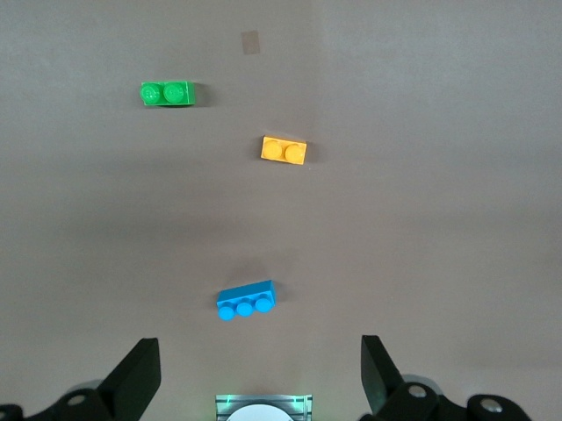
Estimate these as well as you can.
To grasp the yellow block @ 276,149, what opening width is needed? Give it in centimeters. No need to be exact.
Roughly 3 cm.
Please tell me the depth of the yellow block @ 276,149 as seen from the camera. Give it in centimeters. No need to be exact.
Roughly 48 cm.
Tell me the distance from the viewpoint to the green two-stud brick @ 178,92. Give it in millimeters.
Roughly 452 mm.
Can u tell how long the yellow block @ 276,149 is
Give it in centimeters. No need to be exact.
Roughly 6 cm.
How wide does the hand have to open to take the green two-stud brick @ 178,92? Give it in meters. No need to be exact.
Roughly 0.03 m.
